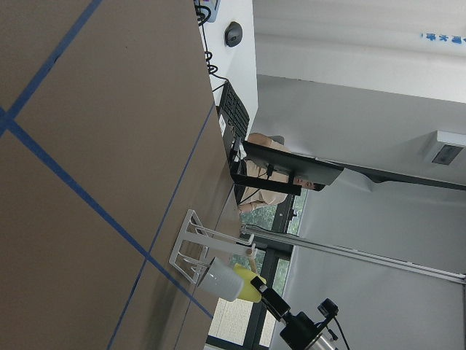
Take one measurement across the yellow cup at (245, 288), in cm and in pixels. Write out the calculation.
Actual size ≈ 6.7 cm
Endpoints: (242, 299), (251, 271)
Apparent size = √((251 - 242)² + (299 - 271)²) = 29 px
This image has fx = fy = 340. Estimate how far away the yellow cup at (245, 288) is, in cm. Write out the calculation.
Distance = focal length × actual size / apparent size = 340 × 6.7 / 29 = 78.6 cm
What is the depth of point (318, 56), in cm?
243.4
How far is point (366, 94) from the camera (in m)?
2.308
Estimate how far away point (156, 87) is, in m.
0.540
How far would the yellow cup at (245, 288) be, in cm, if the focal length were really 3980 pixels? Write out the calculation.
Distance = focal length × actual size / apparent size = 3980 × 6.7 / 29 = 919.5 cm
